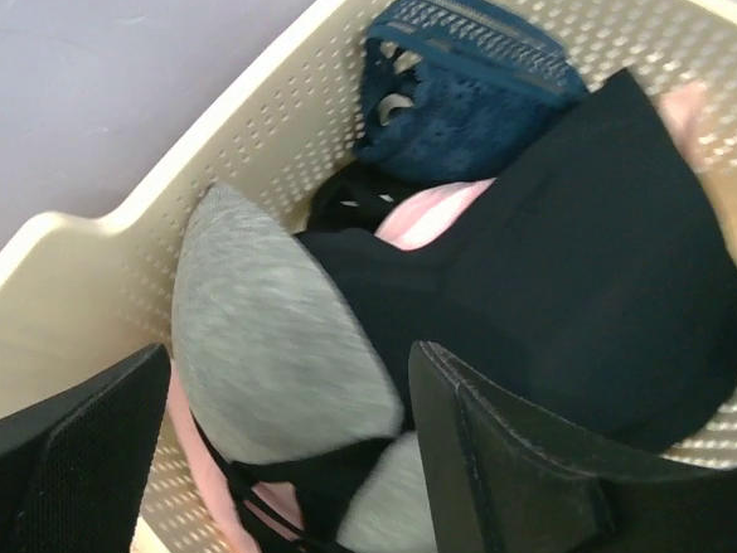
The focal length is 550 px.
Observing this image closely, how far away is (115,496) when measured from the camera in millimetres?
101

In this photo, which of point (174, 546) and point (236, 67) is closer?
point (174, 546)

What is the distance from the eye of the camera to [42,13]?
187 mm

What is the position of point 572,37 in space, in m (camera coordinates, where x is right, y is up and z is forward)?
(0.120, 0.141, 0.336)

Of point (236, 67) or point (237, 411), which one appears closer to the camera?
point (237, 411)

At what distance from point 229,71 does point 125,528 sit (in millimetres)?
246

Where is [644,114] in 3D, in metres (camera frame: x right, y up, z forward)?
(0.135, 0.080, 0.283)

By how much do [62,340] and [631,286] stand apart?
254 mm

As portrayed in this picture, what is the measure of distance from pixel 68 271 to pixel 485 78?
0.678 feet

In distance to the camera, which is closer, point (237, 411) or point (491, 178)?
point (237, 411)

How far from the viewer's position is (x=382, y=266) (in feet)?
0.768

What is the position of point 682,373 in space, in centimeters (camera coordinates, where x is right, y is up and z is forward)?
(13.7, -4.3, 25.3)

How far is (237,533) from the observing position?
0.250 m

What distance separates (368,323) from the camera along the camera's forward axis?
0.227 metres

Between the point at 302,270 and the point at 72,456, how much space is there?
14.8cm

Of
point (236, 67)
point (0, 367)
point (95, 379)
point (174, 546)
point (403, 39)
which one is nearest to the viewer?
point (95, 379)

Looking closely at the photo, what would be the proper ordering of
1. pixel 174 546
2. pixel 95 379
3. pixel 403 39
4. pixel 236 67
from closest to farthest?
pixel 95 379 → pixel 174 546 → pixel 403 39 → pixel 236 67

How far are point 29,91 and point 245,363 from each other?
5.33 inches

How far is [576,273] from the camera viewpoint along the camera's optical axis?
25.5cm

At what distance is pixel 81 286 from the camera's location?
0.217m

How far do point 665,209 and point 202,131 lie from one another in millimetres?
222

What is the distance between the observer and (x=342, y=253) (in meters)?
0.234

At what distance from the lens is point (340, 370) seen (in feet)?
0.718
